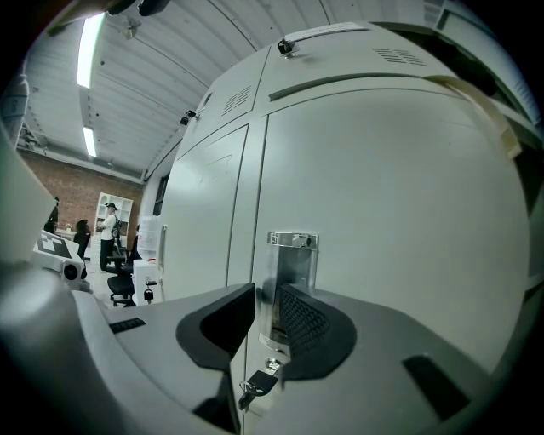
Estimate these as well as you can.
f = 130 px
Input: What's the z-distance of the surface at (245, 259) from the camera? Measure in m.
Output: approx. 0.113 m
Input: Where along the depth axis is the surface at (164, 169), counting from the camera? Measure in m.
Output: approx. 2.477 m
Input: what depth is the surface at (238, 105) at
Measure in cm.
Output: approx. 18.5 cm
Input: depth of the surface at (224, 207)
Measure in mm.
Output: approx. 141 mm
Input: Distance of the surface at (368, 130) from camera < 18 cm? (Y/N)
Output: Y
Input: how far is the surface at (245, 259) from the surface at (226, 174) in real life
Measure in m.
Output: approx. 0.104 m
